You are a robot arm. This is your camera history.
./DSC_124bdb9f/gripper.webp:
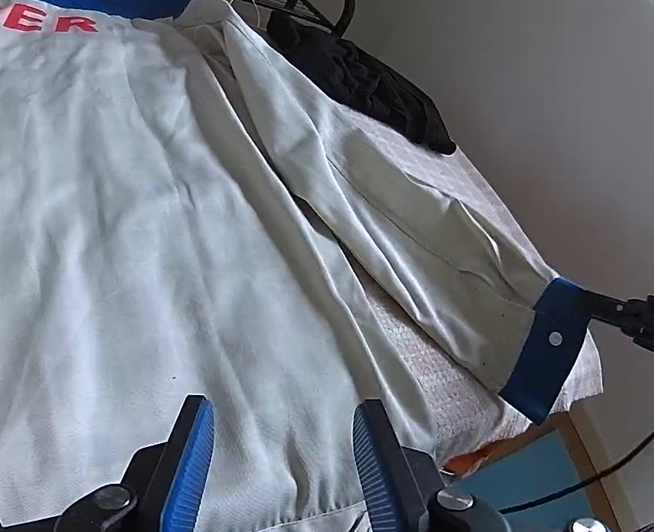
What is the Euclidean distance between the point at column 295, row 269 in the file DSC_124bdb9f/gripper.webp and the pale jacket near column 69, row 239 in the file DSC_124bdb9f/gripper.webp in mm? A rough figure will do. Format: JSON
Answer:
{"result_mm": 141}
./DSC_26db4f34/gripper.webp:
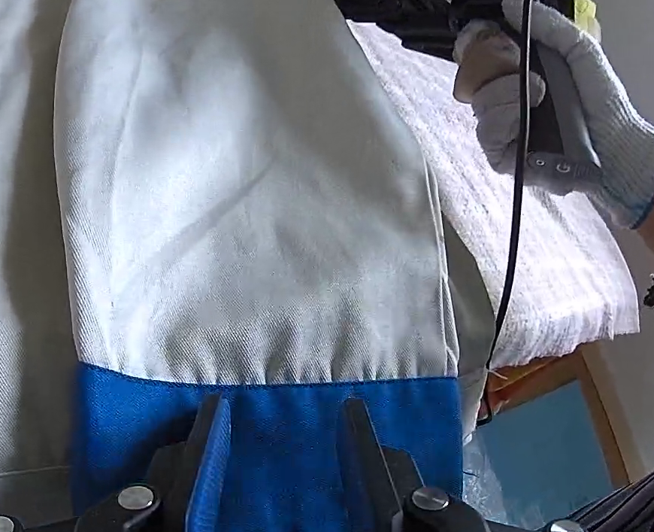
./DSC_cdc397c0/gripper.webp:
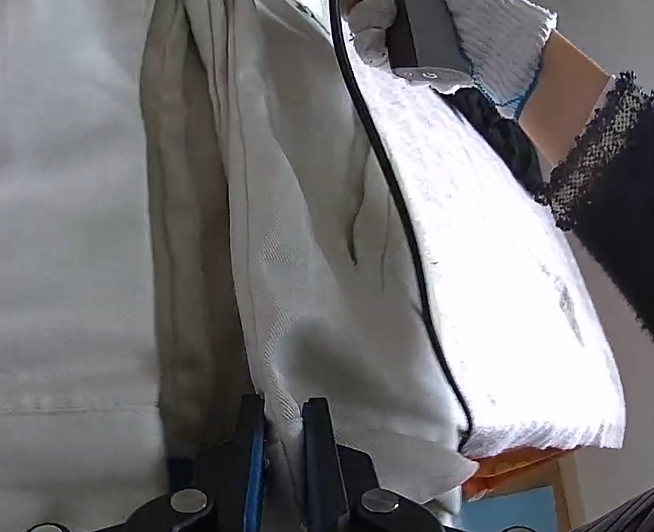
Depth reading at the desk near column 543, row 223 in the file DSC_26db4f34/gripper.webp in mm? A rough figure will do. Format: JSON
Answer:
{"result_mm": 359}
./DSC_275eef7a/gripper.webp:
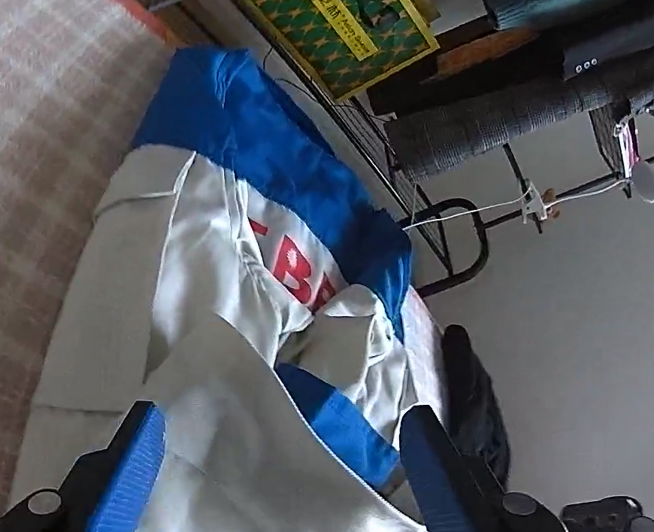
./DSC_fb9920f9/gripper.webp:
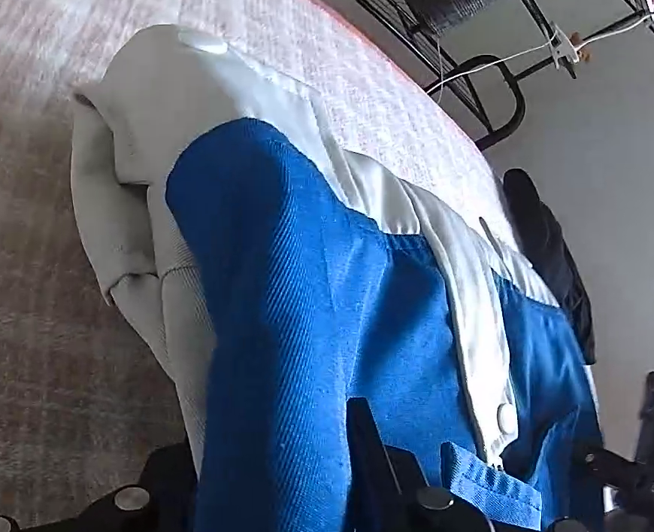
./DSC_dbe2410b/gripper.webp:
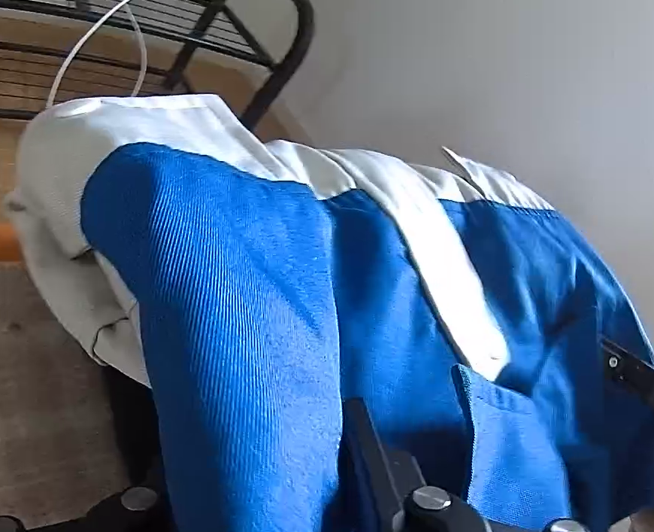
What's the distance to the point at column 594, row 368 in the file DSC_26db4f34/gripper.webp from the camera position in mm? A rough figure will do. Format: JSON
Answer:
{"result_mm": 938}
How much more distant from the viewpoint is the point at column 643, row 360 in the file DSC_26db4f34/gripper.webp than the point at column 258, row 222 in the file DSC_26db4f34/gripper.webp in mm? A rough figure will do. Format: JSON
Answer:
{"result_mm": 727}
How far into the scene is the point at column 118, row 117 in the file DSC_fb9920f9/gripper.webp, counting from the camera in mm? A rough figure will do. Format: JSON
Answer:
{"result_mm": 121}
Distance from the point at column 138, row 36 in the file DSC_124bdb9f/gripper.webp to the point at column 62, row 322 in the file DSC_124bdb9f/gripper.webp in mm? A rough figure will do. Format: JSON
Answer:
{"result_mm": 351}
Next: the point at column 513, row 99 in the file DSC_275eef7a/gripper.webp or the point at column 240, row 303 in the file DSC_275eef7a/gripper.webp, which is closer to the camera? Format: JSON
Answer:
{"result": "point at column 240, row 303 in the file DSC_275eef7a/gripper.webp"}
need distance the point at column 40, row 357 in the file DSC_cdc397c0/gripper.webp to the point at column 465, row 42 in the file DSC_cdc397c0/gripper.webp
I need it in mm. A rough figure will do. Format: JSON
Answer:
{"result_mm": 228}
